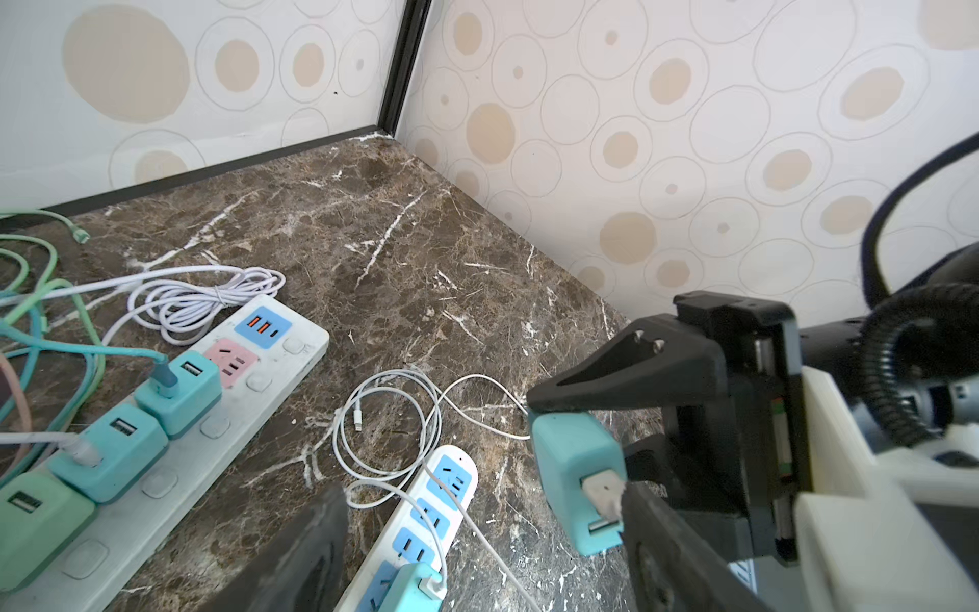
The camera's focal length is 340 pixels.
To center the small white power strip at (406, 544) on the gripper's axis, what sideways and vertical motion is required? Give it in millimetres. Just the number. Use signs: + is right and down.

[-62, +188]

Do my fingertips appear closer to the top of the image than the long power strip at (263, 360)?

no

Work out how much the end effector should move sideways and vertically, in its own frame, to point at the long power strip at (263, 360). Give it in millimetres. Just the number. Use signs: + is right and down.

[-193, +86]

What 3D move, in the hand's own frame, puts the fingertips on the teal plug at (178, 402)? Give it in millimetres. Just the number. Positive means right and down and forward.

[-194, +60, +104]

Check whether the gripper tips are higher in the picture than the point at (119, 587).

yes

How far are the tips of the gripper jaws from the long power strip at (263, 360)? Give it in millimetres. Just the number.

280

